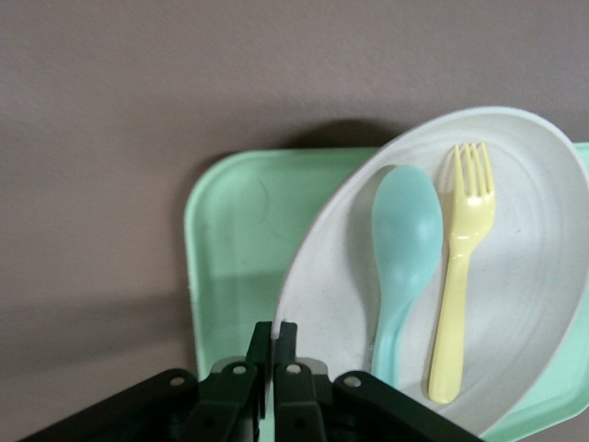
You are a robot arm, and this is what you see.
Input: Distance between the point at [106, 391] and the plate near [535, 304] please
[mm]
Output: 251 mm
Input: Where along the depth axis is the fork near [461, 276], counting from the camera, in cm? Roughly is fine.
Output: 20 cm
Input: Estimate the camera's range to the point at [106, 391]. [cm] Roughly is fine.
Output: 18 cm
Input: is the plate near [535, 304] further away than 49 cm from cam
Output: No
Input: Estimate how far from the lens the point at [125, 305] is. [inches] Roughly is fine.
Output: 7 in
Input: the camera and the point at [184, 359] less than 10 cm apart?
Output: No
